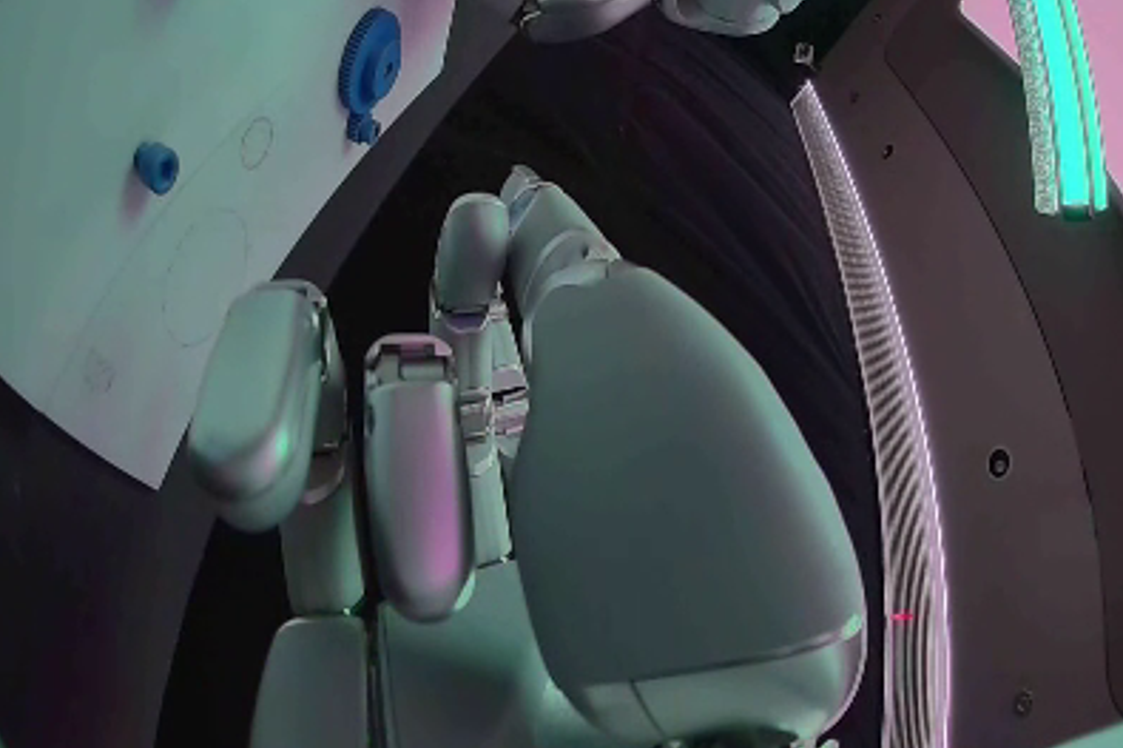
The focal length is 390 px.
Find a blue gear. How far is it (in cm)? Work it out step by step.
Pixel: (371, 61)
Edge pixels: (369, 12), (369, 140)
Apparent size = 140 − 12 = 128 px
Real size ≈ 7.5 cm
Distance from the camera = focal length × real size / apparent size = 390 × 7.5 / 128 = 22.9 cm
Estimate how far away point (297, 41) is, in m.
0.15
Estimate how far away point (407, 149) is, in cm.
41.2
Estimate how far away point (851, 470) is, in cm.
102.7
